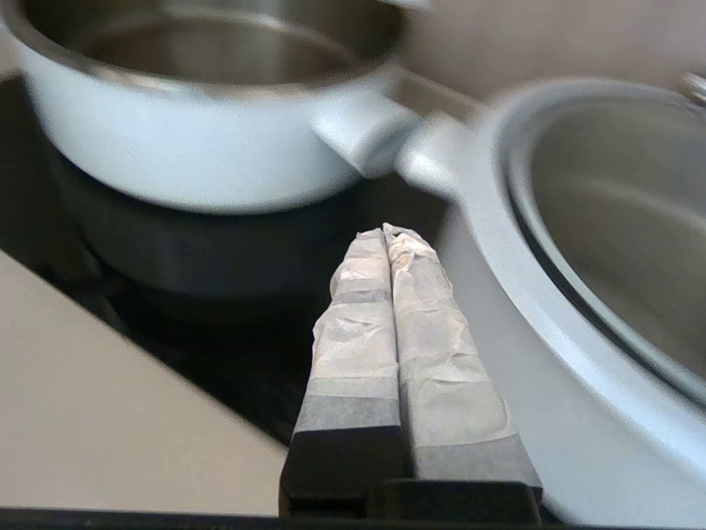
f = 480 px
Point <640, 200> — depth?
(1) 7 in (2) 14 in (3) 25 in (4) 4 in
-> (2) 14 in
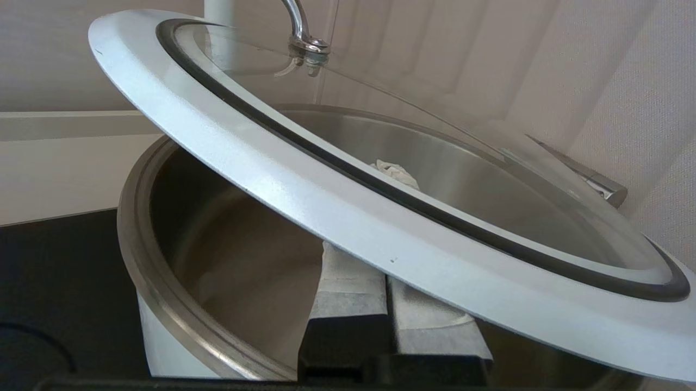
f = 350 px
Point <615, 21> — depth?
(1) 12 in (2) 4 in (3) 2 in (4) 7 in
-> (1) 12 in
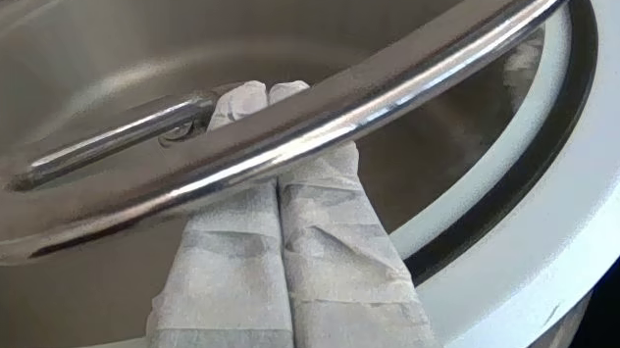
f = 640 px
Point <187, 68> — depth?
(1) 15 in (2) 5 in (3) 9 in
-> (1) 15 in
